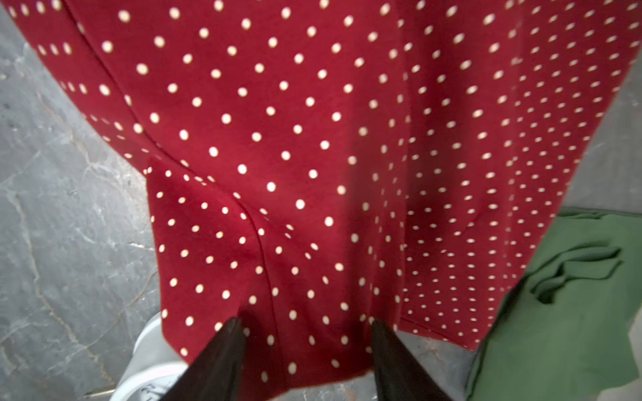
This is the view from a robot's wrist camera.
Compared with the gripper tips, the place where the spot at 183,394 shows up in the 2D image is lower.
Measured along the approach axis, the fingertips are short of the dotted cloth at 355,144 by 0.027 metres.
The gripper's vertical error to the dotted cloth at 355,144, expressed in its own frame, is 0.067 metres up.
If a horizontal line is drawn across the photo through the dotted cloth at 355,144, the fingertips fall below it.
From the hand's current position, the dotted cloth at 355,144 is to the right.
